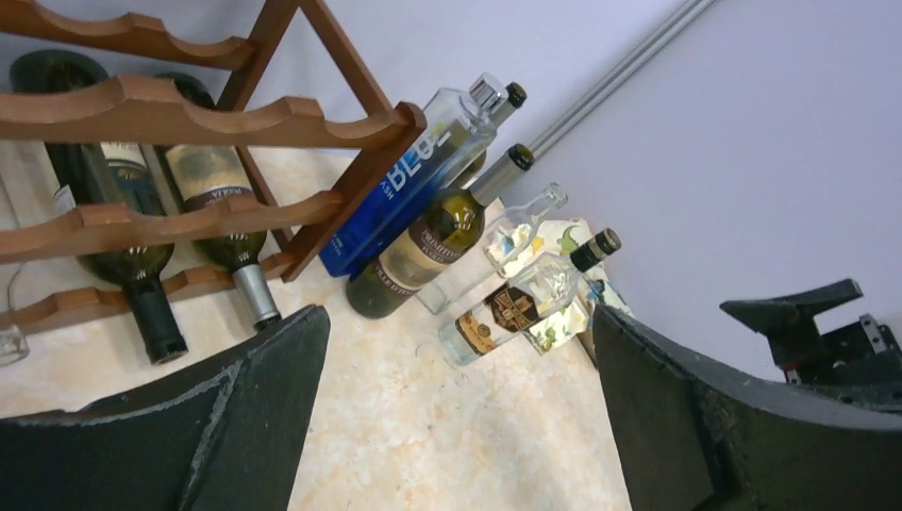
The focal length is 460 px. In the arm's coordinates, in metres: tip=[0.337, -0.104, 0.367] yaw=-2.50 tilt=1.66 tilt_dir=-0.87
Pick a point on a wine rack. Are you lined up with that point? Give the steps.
Wine rack: at (92, 114)
Spot straight below the gripper: below the image
Offset right in the image: about -0.151 m
Offset up in the image: about 0.113 m
Image right, in the arm's axes = (cos(yaw), sin(yaw)) = (cos(-2.50), sin(-2.50)) = (-0.801, -0.598)
Image up, in the arm's axes = (-sin(yaw), cos(yaw)) = (0.598, -0.801)
Move = offset right * image right + offset up * image up = -0.151 * (-0.801, -0.598) + 0.113 * (0.598, -0.801) = (0.189, 0.000) m
New position = tip + move = (0.337, -0.104) + (0.189, 0.000) = (0.526, -0.104) m
Length of the move = sqrt(0.189^2 + 0.000^2) = 0.189 m
Lined up (within 0.02 m)? 0.189 >= 0.02, so no
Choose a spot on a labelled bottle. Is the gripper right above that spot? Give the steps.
Labelled bottle: at (204, 172)
Spot straight below the gripper: below the image
Offset right in the image: about -0.122 m
Offset up in the image: about 0.293 m
Image right, in the arm's axes = (cos(yaw), sin(yaw)) = (cos(-2.50), sin(-2.50)) = (-0.801, -0.598)
Image up, in the arm's axes = (-sin(yaw), cos(yaw)) = (0.598, -0.801)
Move = offset right * image right + offset up * image up = -0.122 * (-0.801, -0.598) + 0.293 * (0.598, -0.801) = (0.273, -0.162) m
New position = tip + move = (0.337, -0.104) + (0.273, -0.162) = (0.610, -0.266) m
Length of the move = sqrt(0.273^2 + (-0.162)^2) = 0.317 m
Lined up (within 0.02 m)? 0.317 >= 0.02, so no
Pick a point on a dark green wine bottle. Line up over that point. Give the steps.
Dark green wine bottle: at (443, 233)
Spot straight below the gripper: below the image
Offset right in the image: about 0.107 m
Offset up in the image: about 0.274 m
Image right, in the arm's axes = (cos(yaw), sin(yaw)) = (cos(-2.50), sin(-2.50)) = (-0.801, -0.598)
Image up, in the arm's axes = (-sin(yaw), cos(yaw)) = (0.598, -0.801)
Move = offset right * image right + offset up * image up = 0.107 * (-0.801, -0.598) + 0.274 * (0.598, -0.801) = (0.078, -0.283) m
New position = tip + move = (0.337, -0.104) + (0.078, -0.283) = (0.415, -0.387) m
Length of the move = sqrt(0.078^2 + (-0.283)^2) = 0.294 m
Lined up to begin with (within 0.02 m)? 0.294 >= 0.02, so no
